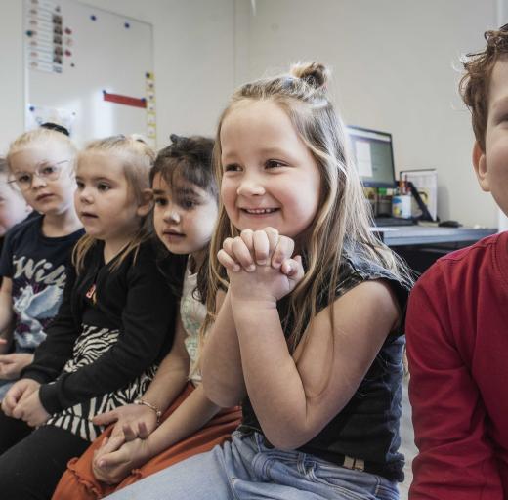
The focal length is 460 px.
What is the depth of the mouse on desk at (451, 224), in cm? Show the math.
Edges: (438, 223), (461, 224)
True size ≈ 12.4 cm
Size in the image = √((461 − 438)² + (224 − 223)²) = 23 px
Depth = focal length × true size / size in the image = 460 × 12.4 / 23 = 248.0 cm
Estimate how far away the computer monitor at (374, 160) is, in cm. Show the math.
Edges: (368, 129), (374, 187)
True size ≈ 33.1 cm
Size in the image = √((374 − 368)² + (187 − 129)²) = 58 px
Depth = focal length × true size / size in the image = 460 × 33.1 / 58 = 262.5 cm
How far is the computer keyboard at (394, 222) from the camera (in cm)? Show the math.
Edges: (374, 222), (415, 220)
True size ≈ 21.0 cm
Size in the image = √((415 − 374)² + (222 − 220)²) = 41 px
Depth = focal length × true size / size in the image = 460 × 21.0 / 41 = 235.6 cm
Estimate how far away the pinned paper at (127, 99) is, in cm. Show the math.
Edges: (102, 95), (146, 104)
True size ≈ 33.5 cm
Size in the image = √((146 − 102)² + (104 − 95)²) = 45 px
Depth = focal length × true size / size in the image = 460 × 33.5 / 45 = 342.4 cm
